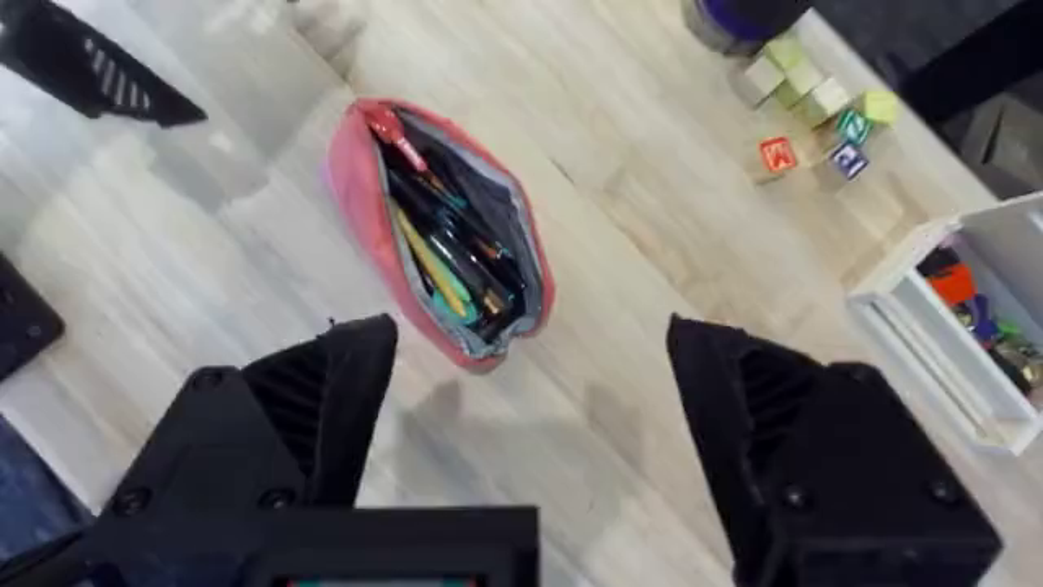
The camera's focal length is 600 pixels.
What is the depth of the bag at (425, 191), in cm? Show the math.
Real size ≈ 20.3 cm
Edge pixels: (368, 100), (517, 335)
Size in pixels = √((517 − 368)² + (335 − 100)²) = 278 px
Distance = focal length × real size / size in pixels = 600 × 20.3 / 278 = 43.8 cm
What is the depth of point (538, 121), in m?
0.54
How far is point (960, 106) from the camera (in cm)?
150.0
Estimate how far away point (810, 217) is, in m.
0.56
